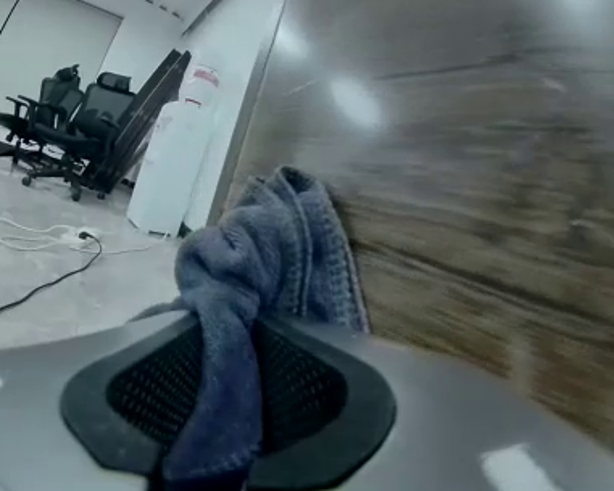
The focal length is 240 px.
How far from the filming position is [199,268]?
0.328ft

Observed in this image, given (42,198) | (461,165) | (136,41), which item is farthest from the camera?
(136,41)

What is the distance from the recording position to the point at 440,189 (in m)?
0.077

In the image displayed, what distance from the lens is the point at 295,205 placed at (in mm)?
111

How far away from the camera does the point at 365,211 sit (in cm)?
9.3

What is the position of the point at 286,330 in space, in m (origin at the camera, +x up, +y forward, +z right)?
(-0.034, 0.098, -0.007)

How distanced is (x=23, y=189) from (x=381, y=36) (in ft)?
5.948

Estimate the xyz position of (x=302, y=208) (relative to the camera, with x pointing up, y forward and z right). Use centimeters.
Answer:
(1.7, 11.1, -0.2)

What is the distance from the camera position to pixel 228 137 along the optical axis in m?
1.199

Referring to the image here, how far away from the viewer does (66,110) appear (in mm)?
1340

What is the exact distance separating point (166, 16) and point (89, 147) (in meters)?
2.729

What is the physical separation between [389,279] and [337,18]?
0.139m

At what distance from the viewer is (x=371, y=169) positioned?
0.304 ft

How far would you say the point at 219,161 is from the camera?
1.223 metres

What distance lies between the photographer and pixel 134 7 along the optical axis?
169.0 centimetres

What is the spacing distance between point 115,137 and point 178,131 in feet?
3.413

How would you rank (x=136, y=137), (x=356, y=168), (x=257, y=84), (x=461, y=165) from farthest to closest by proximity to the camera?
(x=136, y=137), (x=257, y=84), (x=356, y=168), (x=461, y=165)

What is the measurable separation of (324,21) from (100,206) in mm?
1766

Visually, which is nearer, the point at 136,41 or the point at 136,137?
the point at 136,137

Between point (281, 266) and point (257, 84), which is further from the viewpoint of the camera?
point (257, 84)

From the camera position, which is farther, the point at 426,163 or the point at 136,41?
the point at 136,41

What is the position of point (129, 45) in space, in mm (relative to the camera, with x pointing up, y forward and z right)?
(2581, 1895, -2178)

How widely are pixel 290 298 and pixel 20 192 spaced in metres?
1.675
